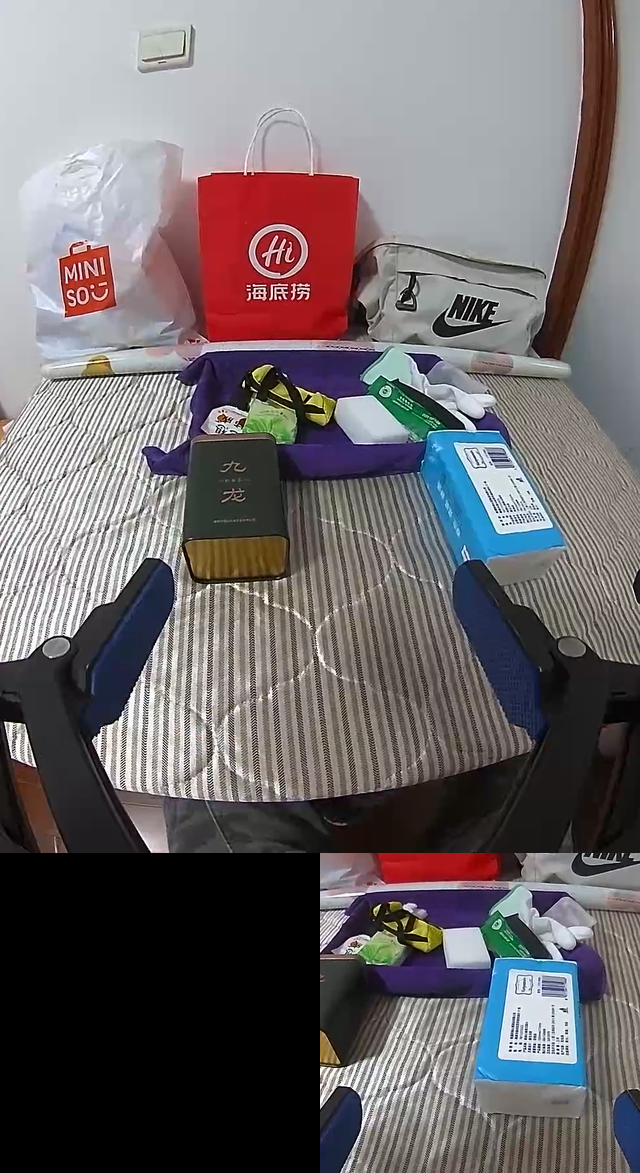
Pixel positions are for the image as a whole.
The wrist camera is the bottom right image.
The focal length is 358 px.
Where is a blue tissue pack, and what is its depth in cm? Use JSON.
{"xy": [530, 1036], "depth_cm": 30.1}
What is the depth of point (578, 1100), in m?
0.278
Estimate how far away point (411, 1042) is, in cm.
38.2
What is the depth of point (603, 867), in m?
0.547
